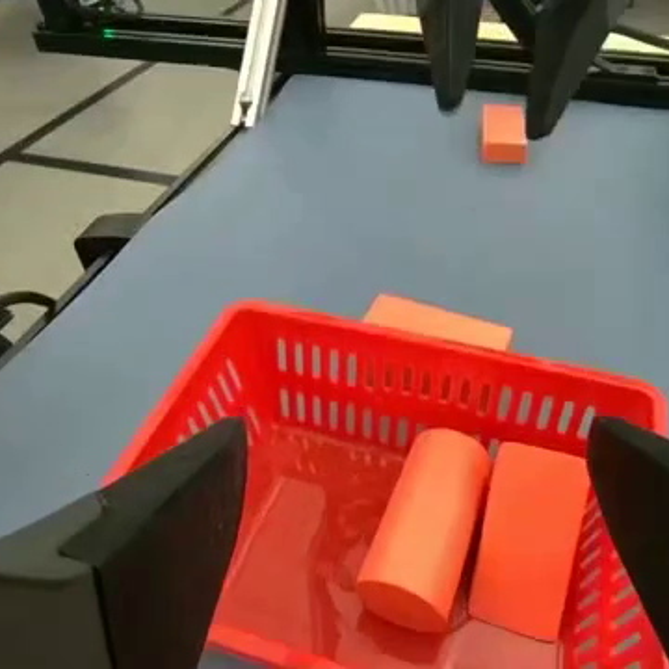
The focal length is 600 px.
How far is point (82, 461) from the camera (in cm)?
23.2
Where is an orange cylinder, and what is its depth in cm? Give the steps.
Position in the image: (407, 578)
Edge pixels: (396, 623), (451, 431)
Apparent size = √((451 - 396)² + (623 - 431)²) = 200 px
True size ≈ 6.1 cm
Depth = focal length × true size / apparent size = 600 × 6.1 / 200 = 18.3 cm
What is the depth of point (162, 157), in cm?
201.9
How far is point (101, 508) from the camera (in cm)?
6.9
